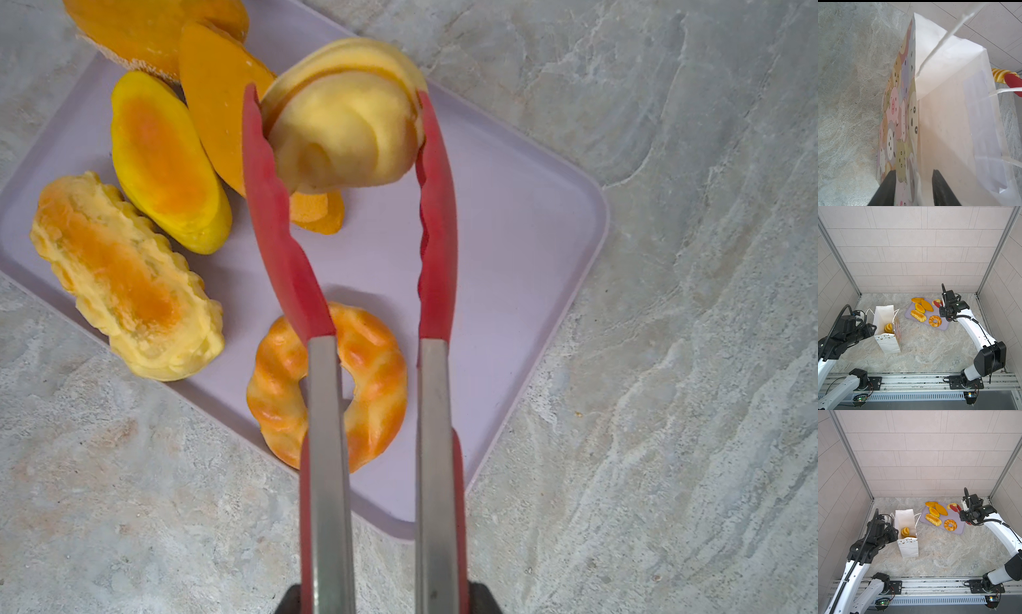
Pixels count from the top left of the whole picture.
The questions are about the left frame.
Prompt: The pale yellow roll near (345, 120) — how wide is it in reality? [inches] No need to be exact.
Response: Looks like 2 inches.

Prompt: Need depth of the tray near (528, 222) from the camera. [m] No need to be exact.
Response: About 0.31 meters from the camera.

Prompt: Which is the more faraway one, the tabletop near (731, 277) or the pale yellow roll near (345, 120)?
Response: I think the tabletop.

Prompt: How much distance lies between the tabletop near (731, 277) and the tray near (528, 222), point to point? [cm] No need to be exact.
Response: Estimated: 15 centimeters.

